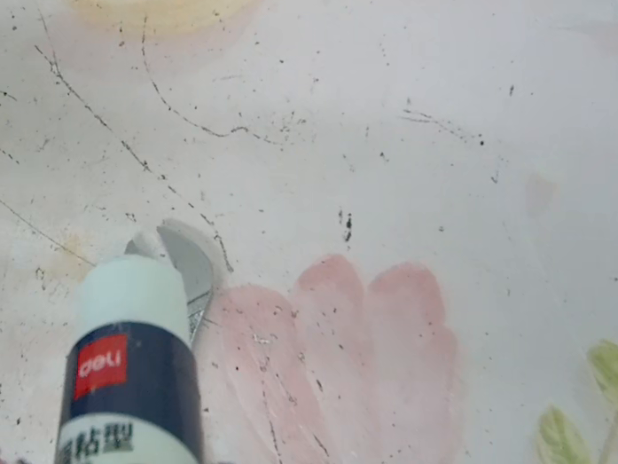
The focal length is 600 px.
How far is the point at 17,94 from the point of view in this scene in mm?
281

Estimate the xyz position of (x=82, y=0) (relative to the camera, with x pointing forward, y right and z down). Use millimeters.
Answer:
(299, -122, -119)

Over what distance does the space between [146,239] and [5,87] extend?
11.0 centimetres

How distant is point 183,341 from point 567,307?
23.7 centimetres

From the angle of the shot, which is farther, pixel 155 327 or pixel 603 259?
pixel 603 259

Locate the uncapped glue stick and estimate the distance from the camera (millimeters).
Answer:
[129,382], 96 millimeters

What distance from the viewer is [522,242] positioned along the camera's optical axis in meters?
0.32

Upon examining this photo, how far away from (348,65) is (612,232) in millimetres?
134

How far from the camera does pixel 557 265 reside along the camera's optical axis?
1.034ft

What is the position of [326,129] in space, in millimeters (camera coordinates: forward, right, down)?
(309, 6, -48)

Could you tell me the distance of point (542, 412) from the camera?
0.30 meters

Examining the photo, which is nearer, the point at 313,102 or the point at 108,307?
the point at 108,307

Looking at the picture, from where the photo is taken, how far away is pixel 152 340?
0.342 ft

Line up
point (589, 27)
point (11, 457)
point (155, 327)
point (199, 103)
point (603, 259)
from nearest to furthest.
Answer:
point (155, 327), point (11, 457), point (199, 103), point (603, 259), point (589, 27)

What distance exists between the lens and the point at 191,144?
0.29 metres

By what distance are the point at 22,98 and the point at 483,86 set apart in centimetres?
23.3

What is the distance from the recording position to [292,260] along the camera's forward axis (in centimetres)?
29.2

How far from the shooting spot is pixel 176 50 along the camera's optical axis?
0.996ft
